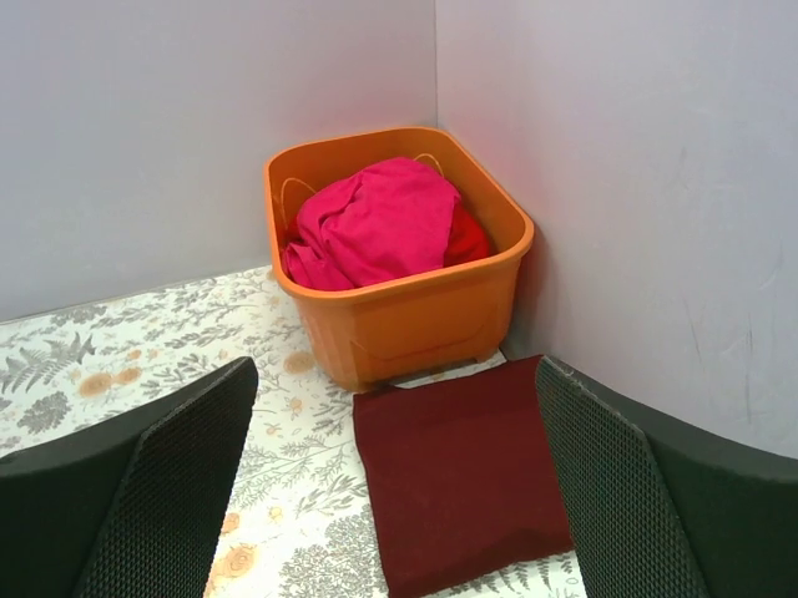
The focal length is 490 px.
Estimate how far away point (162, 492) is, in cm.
9.1
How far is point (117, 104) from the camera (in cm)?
63.2
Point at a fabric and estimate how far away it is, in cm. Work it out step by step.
Position in the image: (466, 503)
Opposite edges: (443, 383), (483, 573)
Size in the image = sqrt((483 - 443)^2 + (573 - 383)^2) = 194 px
Physical size ≈ 18.8 cm
Depth = focal length * physical size / size in the image = 490 * 18.8 / 194 = 47.5 cm
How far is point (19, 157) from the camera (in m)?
0.639
